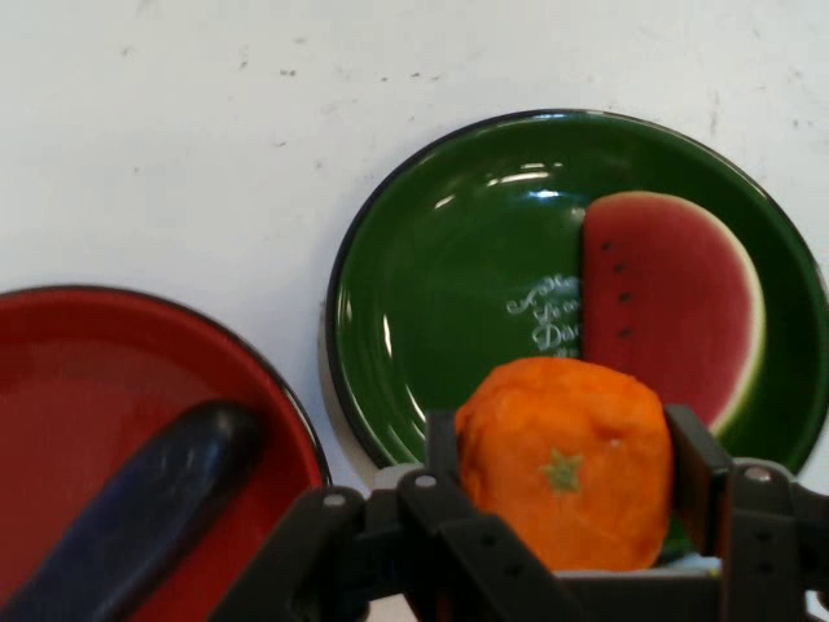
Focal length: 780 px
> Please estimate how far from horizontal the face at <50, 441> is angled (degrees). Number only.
3
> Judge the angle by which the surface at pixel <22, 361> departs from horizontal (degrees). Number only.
37
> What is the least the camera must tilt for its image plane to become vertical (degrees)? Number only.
65
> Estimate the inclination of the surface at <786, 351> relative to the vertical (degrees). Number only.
59
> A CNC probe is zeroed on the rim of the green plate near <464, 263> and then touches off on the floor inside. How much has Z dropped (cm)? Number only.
2.8
